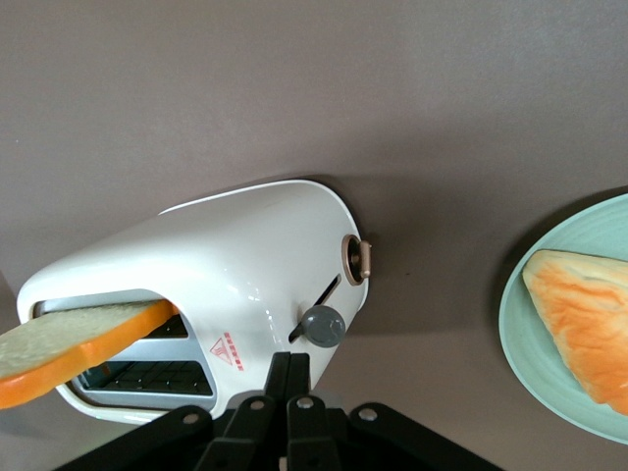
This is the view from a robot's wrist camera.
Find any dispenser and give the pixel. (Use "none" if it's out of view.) none
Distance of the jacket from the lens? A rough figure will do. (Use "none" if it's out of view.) none
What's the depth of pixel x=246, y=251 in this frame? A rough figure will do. 8 in
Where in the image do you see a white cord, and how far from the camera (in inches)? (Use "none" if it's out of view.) none
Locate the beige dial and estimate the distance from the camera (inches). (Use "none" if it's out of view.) x=358, y=257, 11 in
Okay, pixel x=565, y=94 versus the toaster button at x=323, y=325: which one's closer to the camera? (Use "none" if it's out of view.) The toaster button at x=323, y=325
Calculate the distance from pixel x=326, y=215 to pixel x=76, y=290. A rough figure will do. 7 in
